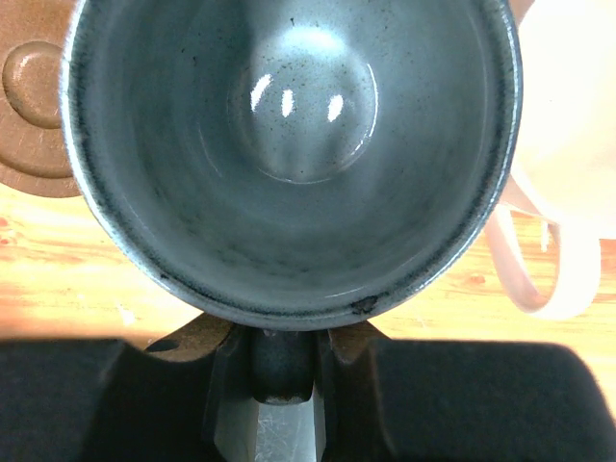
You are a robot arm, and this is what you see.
Question: camera to the spot at pixel x=22, y=188 distance pls
Answer: 19.1 cm

Question: Measure the straight-line distance from the spot at pixel x=303, y=83 to the spot at pixel x=158, y=211.
Answer: 6.2 cm

Question: Determine whether the spot at pixel x=114, y=97 is positioned at a distance of less than 5 cm from the camera. Return a boolean.
Answer: false

